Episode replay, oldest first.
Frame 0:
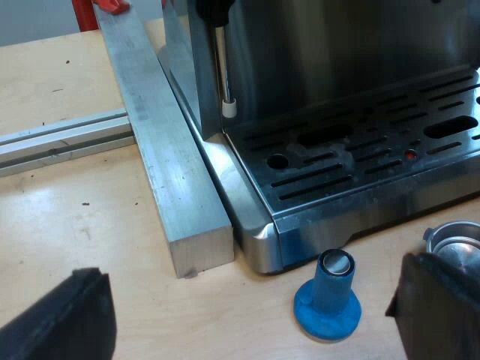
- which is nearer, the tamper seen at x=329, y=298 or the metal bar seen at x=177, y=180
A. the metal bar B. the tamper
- B. the tamper
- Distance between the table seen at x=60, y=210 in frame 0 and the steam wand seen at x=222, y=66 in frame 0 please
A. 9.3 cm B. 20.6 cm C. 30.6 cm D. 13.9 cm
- B. 20.6 cm
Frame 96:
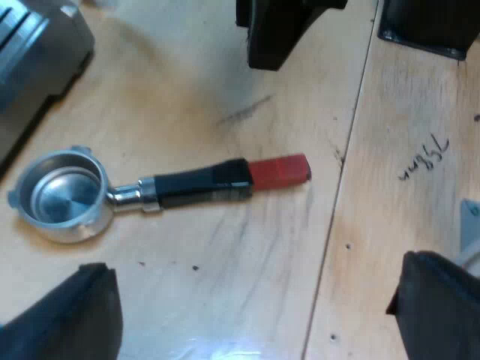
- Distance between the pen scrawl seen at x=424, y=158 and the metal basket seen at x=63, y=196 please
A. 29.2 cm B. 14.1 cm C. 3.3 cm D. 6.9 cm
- A. 29.2 cm
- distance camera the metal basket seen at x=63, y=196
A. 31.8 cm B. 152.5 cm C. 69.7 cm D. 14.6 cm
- A. 31.8 cm
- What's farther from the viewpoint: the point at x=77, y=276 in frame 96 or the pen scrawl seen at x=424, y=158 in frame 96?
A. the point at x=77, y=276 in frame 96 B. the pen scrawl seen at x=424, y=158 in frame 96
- B. the pen scrawl seen at x=424, y=158 in frame 96
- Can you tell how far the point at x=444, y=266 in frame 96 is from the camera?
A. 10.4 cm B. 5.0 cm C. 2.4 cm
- A. 10.4 cm
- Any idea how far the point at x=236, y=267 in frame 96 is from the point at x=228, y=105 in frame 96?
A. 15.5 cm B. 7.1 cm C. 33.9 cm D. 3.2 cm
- A. 15.5 cm
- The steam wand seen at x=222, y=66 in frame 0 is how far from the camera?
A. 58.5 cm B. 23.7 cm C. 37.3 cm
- C. 37.3 cm
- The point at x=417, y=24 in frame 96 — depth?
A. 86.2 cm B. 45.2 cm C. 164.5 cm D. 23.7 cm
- B. 45.2 cm
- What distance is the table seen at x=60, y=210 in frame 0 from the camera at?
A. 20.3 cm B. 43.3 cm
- B. 43.3 cm
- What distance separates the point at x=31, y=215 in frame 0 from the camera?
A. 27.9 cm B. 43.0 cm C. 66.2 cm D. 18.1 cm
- B. 43.0 cm
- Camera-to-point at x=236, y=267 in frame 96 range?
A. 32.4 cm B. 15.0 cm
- A. 32.4 cm
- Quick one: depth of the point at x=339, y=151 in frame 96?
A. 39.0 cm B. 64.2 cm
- A. 39.0 cm
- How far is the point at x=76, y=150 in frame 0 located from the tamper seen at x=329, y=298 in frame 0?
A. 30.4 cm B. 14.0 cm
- A. 30.4 cm
